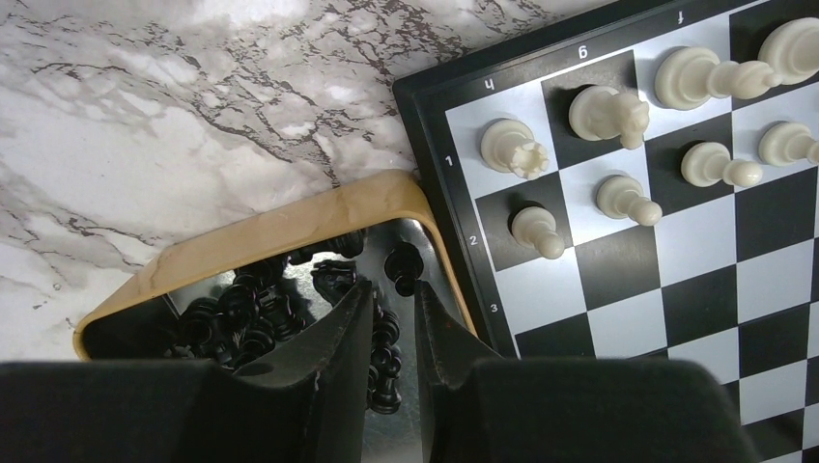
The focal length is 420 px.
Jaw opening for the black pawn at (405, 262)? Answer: 1.5 cm or so.
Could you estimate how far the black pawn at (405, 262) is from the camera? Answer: 16.7 cm from the camera.
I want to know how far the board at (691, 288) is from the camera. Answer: About 17.2 cm from the camera.
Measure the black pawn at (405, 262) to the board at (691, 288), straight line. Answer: Looks like 11.9 cm.
